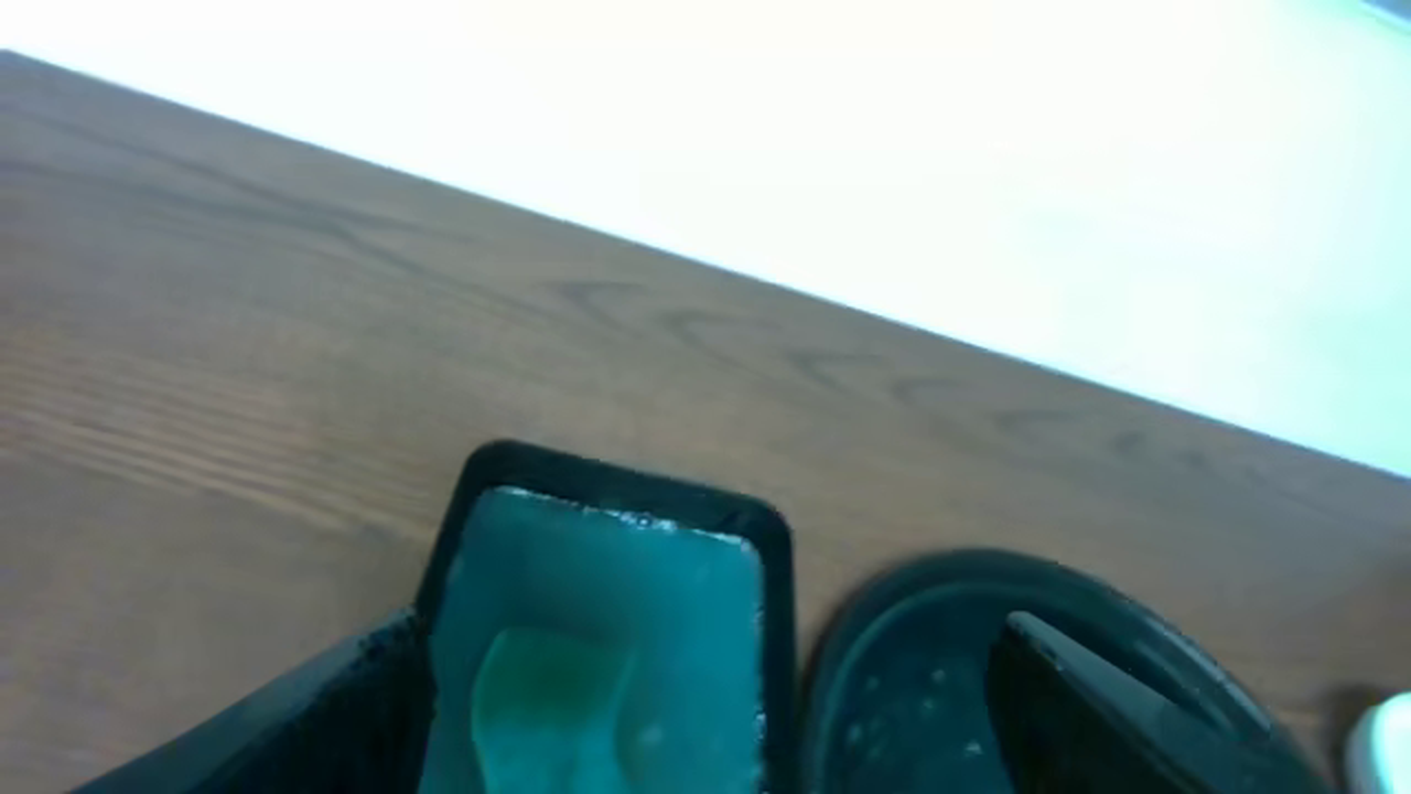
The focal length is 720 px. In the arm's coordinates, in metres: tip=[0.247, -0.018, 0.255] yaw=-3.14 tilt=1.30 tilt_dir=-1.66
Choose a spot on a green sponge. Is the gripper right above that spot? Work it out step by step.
Green sponge: at (541, 695)
Going straight down, the gripper lands: below the image
Gap right in the image ≈ 0.000 m
Gap up in the image ≈ 0.095 m
Image right, in the arm's axes = (cos(yaw), sin(yaw)) = (cos(-3.14), sin(-3.14)) = (-1.000, -0.002)
Image up, in the arm's axes = (-sin(yaw), cos(yaw)) = (0.002, -1.000)
Move = gap right · image right + gap up · image up = 0.000 · (-1.000, -0.002) + 0.095 · (0.002, -1.000) = (0.000, -0.095) m
New position = tip + move = (0.247, -0.018) + (0.000, -0.095) = (0.247, -0.113) m
Distance to move = √(0.000² + (-0.095)²) = 0.095 m
Lined up (within 0.02 m)? 0.095 ≥ 0.02, so no
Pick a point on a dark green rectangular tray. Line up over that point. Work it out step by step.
Dark green rectangular tray: at (596, 561)
Going straight down, the gripper lands: below the image
Gap right in the image ≈ 0.018 m
Gap up in the image ≈ 0.183 m
Image right, in the arm's axes = (cos(yaw), sin(yaw)) = (cos(-3.14), sin(-3.14)) = (-1.000, -0.002)
Image up, in the arm's axes = (-sin(yaw), cos(yaw)) = (0.002, -1.000)
Move = gap right · image right + gap up · image up = 0.018 · (-1.000, -0.002) + 0.183 · (0.002, -1.000) = (-0.018, -0.183) m
New position = tip + move = (0.247, -0.018) + (-0.018, -0.183) = (0.229, -0.201) m
Distance to move = √((-0.018)² + (-0.183)²) = 0.184 m
Lined up before moving (within 0.02 m)? 0.184 ≥ 0.02, so no
